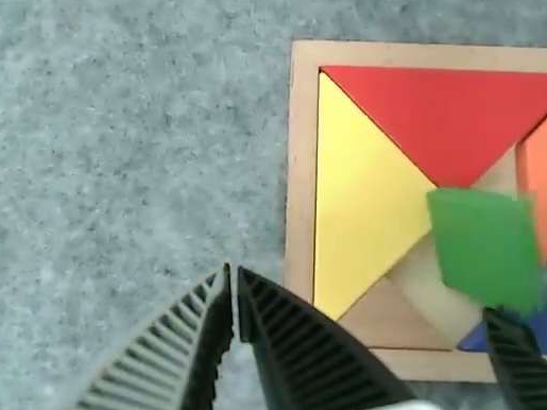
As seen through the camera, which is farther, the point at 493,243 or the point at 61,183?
the point at 61,183

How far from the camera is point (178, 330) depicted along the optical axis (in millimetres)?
100

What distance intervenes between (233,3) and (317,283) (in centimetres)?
11.3

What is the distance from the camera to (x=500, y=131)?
17.3 cm

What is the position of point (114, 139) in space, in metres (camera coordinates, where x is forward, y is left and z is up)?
(0.183, 0.060, 0.025)

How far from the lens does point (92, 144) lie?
7.19 inches

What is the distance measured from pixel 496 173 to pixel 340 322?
8.0 cm

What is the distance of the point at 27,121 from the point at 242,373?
124 mm

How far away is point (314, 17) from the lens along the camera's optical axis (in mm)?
190

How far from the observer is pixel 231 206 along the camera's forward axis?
0.591 feet

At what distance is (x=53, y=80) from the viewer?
186 mm

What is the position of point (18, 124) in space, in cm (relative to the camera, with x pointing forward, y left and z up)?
(18.4, 9.6, 3.0)

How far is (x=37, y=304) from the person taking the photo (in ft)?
0.579

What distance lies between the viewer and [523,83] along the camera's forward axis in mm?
176

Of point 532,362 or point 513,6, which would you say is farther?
point 513,6

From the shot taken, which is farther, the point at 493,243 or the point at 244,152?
the point at 244,152

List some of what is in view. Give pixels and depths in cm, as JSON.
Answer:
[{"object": "tan triangle", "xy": [388, 325], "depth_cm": 16.6}, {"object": "red triangle", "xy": [451, 112], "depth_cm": 17.4}, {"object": "yellow triangle", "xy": [362, 202], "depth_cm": 17.0}, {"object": "square wooden tray", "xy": [303, 154], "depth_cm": 17.3}]
